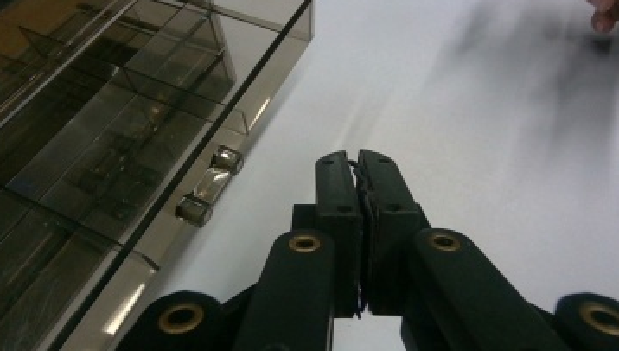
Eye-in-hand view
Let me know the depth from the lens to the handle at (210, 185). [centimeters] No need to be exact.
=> 15 centimeters.
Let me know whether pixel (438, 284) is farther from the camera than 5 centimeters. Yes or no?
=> Yes.
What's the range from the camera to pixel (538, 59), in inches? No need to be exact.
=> 12 inches.
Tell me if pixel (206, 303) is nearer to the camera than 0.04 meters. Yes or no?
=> No.
